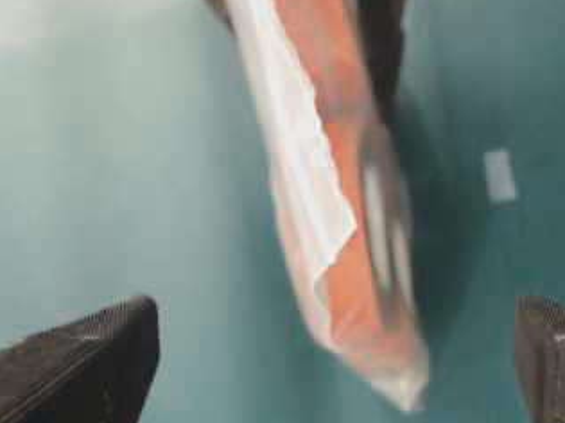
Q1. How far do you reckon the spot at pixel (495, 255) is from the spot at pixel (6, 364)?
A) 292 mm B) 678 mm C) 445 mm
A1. A

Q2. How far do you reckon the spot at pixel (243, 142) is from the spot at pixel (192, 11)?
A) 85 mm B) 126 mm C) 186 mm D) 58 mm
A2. D

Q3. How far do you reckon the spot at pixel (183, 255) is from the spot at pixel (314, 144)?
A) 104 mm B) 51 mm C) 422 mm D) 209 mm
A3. D

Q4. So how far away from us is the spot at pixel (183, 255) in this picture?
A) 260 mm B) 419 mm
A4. B

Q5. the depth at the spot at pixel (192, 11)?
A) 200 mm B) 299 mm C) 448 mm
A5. C

